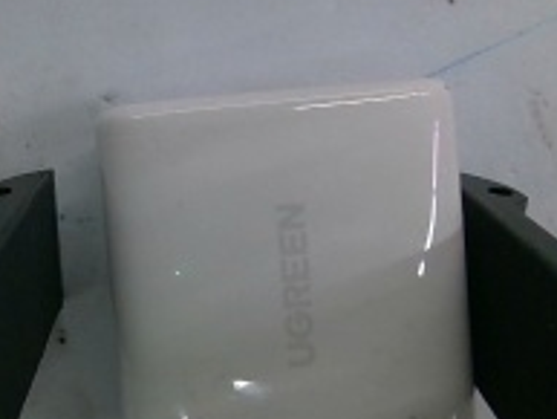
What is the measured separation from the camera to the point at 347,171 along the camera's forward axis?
0.080 meters

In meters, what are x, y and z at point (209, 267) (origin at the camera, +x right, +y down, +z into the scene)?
(-0.009, 0.007, 0.078)

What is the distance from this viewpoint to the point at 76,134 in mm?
100

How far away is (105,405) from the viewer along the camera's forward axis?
0.102 meters

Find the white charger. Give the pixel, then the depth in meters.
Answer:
(284, 281), 0.079 meters

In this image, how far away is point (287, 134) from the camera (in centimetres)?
7.8

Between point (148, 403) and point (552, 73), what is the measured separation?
0.085 metres

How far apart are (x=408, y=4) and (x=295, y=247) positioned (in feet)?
0.170

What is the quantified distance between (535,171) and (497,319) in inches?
1.68

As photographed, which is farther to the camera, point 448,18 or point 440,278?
point 448,18

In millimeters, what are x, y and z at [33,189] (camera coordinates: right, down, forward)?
(-33, -3, 81)

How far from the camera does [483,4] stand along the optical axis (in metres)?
0.110

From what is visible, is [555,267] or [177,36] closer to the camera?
[555,267]

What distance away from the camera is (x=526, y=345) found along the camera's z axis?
0.073 meters

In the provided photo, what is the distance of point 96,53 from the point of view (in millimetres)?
100

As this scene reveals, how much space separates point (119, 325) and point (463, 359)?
4.2 centimetres

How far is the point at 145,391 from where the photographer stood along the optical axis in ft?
0.254

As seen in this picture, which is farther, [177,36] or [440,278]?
[177,36]
